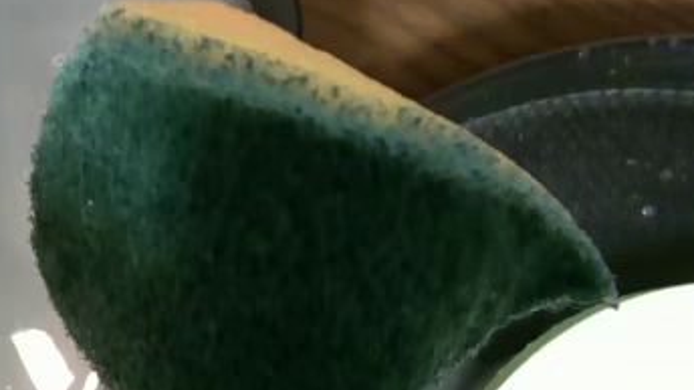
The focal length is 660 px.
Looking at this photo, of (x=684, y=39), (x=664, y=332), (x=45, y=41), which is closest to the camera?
(x=45, y=41)

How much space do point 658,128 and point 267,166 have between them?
209 millimetres

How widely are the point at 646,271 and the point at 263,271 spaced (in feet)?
0.712

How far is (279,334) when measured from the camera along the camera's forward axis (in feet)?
0.203

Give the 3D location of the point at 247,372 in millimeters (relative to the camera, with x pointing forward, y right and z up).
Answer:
(62, -10, -17)

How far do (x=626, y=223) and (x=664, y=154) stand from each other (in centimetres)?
2.6

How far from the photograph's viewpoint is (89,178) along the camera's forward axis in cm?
6.3

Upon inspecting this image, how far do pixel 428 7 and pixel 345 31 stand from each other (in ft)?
0.093

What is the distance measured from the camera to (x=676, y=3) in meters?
0.241

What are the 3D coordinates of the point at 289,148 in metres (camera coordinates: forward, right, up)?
(0.062, -0.006, 0.004)

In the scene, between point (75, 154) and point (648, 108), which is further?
point (648, 108)

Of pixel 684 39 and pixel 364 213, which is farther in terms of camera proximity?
pixel 684 39

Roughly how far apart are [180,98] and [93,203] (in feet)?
0.046

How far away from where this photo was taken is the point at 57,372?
214mm

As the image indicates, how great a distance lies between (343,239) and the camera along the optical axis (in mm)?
63

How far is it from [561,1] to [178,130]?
0.656ft

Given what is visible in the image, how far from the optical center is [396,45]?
0.734 ft

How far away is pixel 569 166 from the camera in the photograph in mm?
234

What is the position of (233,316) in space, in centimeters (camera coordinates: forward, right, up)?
(6.1, -1.1, -1.2)

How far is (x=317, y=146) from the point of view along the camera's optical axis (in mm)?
62

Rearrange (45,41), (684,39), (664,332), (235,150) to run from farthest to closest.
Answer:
(664,332) → (684,39) → (45,41) → (235,150)

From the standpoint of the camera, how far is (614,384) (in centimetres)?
24.5

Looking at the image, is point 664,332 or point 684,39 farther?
point 664,332
